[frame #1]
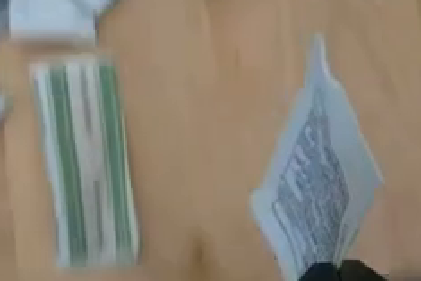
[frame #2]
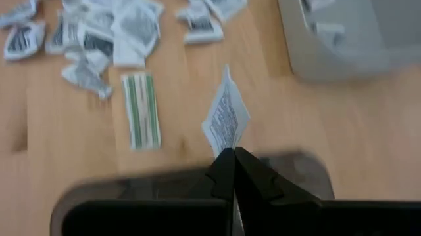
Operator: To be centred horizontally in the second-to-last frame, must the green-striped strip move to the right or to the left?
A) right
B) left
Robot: A
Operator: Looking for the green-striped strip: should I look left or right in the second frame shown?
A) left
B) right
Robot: A
